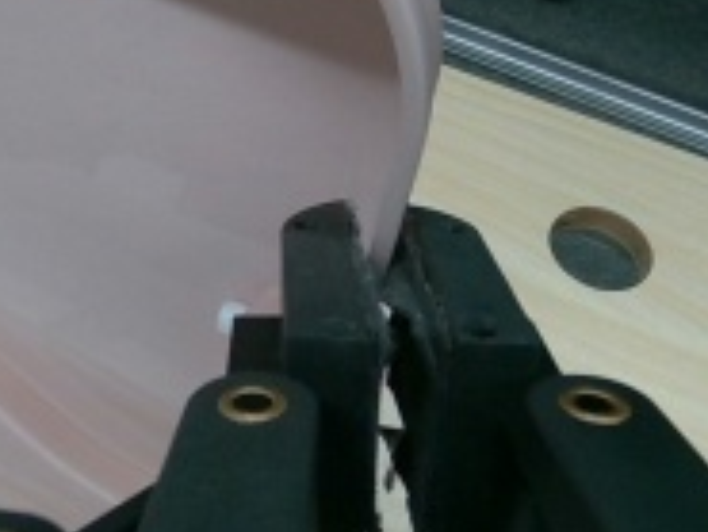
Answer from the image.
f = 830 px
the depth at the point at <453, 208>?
The depth is 41.6 cm.
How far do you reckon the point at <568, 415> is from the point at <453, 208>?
~34.8 cm
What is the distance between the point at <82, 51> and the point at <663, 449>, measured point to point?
roughly 12.9 cm
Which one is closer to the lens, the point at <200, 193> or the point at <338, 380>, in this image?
the point at <338, 380>
